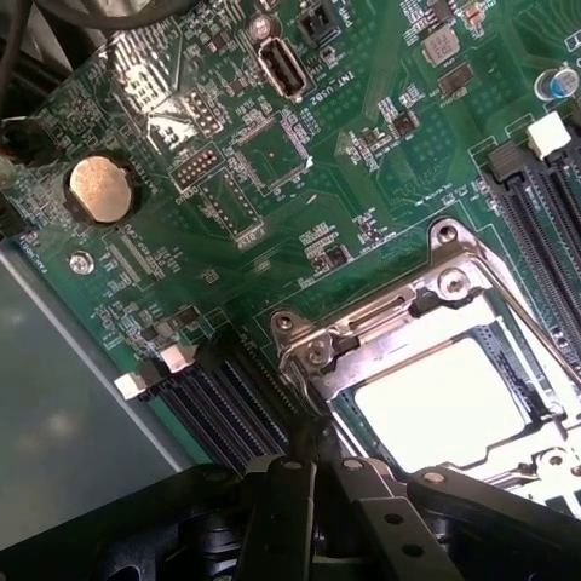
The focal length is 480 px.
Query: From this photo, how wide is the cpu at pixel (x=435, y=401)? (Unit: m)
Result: 0.042
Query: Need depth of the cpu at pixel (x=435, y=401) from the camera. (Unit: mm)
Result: 147
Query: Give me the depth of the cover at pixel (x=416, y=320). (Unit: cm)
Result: 13.9
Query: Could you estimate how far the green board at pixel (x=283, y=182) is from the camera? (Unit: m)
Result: 0.137
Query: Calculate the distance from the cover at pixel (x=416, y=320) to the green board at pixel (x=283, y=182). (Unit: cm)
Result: 5.6
